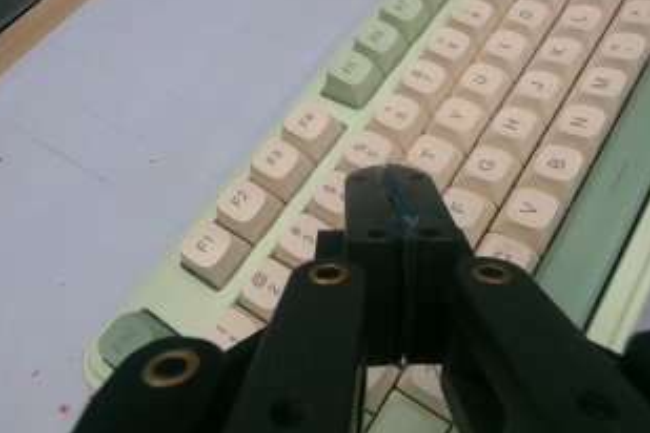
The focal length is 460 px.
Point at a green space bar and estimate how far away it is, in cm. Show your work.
Position in the image: (590, 240)
Endpoints: (594, 168), (646, 194)
Apparent span = √((646 - 594)² + (194 - 168)²) = 58 px
Actual span ≈ 1.7 cm
Depth = focal length · actual span / apparent span = 460 · 1.7 / 58 = 13.5 cm
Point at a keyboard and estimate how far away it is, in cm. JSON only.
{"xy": [543, 91], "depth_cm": 15.8}
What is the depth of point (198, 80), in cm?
25.5
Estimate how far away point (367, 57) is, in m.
0.179
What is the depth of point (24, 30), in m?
0.360
